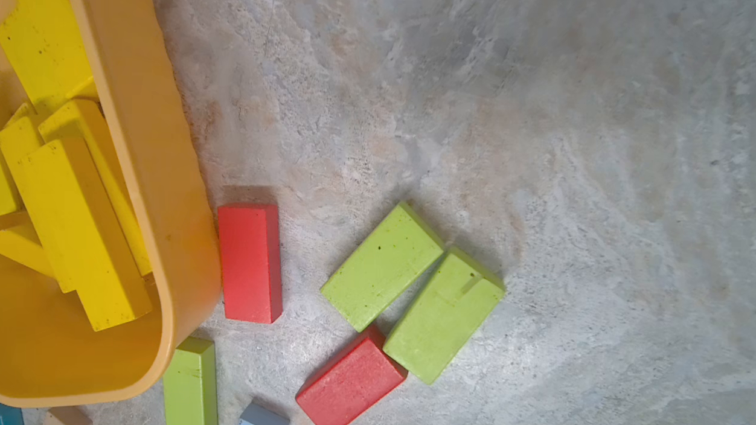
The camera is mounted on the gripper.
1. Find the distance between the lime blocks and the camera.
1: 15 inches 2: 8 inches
2
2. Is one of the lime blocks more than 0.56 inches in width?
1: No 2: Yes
2
